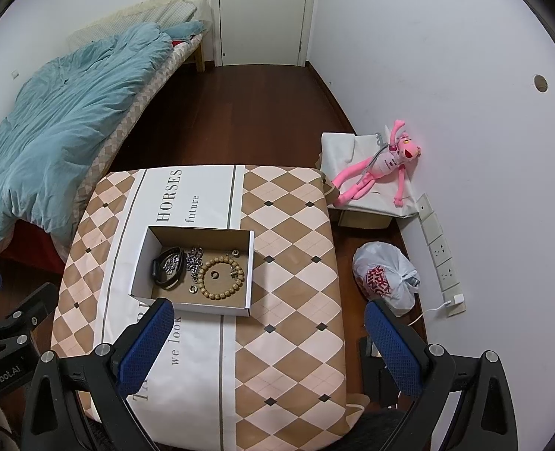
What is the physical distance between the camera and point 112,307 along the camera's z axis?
0.314 metres

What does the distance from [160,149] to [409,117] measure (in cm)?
128.4

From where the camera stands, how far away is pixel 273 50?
5.965 ft

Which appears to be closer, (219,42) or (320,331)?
(320,331)

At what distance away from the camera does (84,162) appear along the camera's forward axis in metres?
0.447

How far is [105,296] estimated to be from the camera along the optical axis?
12.72 inches

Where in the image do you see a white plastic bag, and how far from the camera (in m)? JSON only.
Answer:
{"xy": [386, 276], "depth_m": 0.658}

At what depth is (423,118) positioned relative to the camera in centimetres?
65.2

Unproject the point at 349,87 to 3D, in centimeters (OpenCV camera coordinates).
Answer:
(45.8, -87.0, 121.5)

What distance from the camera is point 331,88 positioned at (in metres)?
1.519

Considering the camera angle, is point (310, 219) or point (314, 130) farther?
point (314, 130)

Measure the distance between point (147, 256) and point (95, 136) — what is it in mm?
468

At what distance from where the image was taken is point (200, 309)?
30.5 cm

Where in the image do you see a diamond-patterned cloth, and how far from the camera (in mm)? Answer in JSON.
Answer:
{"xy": [293, 242], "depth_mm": 417}

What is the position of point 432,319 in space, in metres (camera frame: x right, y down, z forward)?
(0.566, 0.332, 0.643)

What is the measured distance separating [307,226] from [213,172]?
0.786ft

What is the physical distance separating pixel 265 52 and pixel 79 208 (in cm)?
222.8

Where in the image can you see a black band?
(168, 270)

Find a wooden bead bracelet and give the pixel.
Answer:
(221, 278)

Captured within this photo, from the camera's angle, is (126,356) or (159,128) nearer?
(126,356)

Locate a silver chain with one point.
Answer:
(193, 262)

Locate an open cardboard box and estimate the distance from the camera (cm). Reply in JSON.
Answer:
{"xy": [249, 268], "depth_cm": 31.0}

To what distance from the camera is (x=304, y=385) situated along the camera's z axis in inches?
11.30
